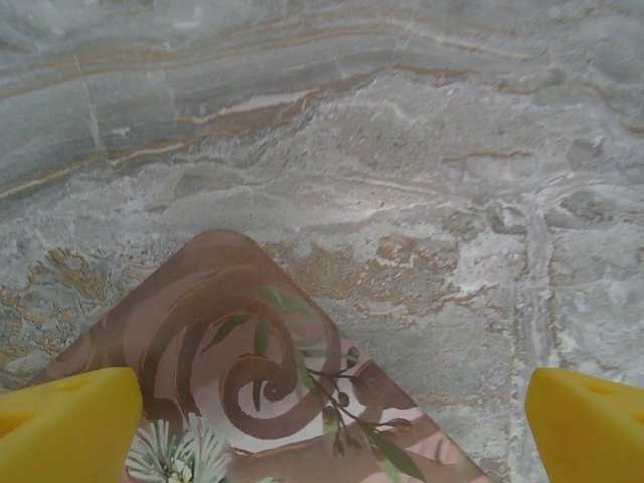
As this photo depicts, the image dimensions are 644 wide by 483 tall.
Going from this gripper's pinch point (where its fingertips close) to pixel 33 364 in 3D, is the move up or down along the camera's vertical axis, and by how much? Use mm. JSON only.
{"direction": "down", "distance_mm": 19}

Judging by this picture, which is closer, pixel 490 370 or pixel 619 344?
pixel 490 370

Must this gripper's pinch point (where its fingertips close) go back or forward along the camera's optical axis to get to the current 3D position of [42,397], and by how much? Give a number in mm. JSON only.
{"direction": "back", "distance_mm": 19}

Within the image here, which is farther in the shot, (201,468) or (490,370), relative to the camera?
(490,370)

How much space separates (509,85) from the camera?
0.258 metres

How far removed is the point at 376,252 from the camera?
217 mm

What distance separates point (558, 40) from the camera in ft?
0.899

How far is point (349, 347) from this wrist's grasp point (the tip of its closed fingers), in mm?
27

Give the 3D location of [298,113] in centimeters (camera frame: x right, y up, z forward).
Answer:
(-1.6, 7.2, 22.1)

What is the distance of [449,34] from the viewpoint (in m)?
0.254

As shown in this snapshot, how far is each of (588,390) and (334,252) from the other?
0.146 m

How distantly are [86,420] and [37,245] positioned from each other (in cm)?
14.1

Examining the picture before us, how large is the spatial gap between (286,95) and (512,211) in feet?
0.501

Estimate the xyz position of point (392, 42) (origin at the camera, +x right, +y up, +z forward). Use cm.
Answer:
(4.1, 12.3, 24.3)

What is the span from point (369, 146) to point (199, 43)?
0.358 ft

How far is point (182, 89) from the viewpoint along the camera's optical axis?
208mm

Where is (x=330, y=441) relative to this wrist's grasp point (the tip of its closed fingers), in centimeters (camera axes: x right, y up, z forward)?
(0.0, -2.2, 2.0)

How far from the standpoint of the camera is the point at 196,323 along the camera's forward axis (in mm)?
110

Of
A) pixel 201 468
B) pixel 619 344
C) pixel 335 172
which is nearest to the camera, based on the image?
pixel 201 468

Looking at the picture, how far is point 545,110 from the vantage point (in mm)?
261

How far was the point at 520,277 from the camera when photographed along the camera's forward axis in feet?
0.773

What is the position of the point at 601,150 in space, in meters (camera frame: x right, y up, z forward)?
(0.187, 0.062, 0.266)

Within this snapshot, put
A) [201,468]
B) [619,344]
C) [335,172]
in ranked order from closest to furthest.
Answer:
[201,468], [335,172], [619,344]

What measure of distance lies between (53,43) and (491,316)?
0.902ft

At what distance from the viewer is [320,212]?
214mm

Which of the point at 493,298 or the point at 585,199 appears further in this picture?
the point at 585,199
